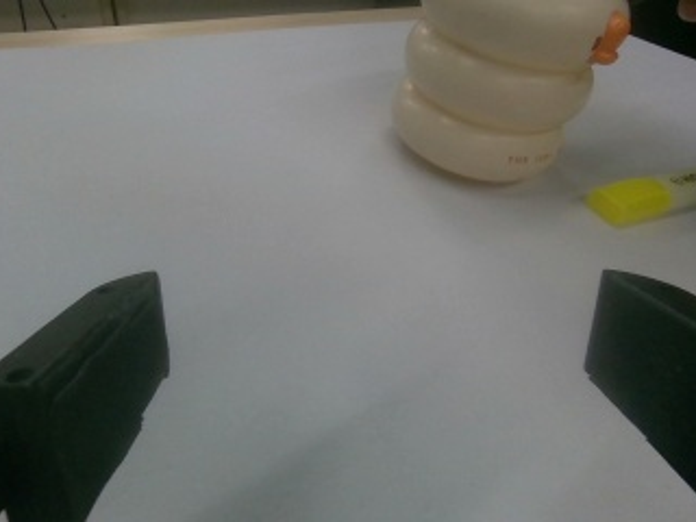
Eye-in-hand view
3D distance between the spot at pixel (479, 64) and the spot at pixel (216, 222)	15 centimeters
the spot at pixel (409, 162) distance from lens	28 centimeters
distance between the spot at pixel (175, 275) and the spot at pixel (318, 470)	10 centimeters
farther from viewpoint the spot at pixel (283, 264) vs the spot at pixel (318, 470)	the spot at pixel (283, 264)
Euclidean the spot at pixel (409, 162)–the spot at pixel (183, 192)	13 centimeters
